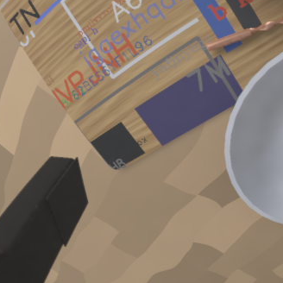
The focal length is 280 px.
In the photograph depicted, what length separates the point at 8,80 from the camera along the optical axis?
205 millimetres

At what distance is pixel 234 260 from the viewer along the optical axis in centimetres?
23.3

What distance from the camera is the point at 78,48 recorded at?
0.177m

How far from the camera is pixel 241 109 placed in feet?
0.470

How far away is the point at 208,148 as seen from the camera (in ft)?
0.615

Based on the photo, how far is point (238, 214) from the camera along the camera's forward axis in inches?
8.17

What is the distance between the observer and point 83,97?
0.192 m

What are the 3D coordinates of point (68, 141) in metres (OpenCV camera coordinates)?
(-0.056, 0.000, 0.214)

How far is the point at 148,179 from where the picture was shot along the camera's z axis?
211 millimetres

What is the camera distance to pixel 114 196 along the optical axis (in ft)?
0.745

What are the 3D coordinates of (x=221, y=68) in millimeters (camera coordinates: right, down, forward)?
(47, -44, 160)
